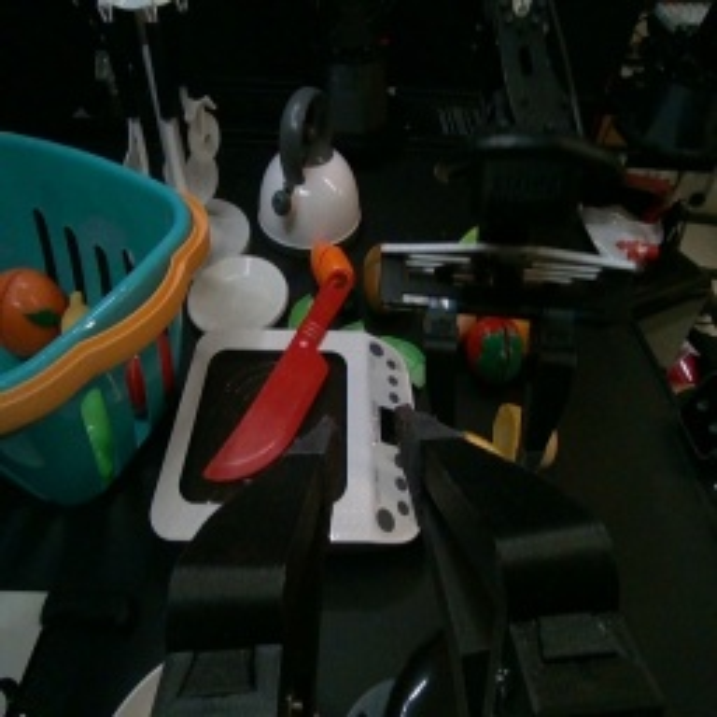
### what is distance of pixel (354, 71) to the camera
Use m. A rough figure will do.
about 0.62 meters

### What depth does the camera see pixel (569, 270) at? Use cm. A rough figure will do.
about 23 centimeters

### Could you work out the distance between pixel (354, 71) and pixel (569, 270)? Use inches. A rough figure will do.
about 19 inches

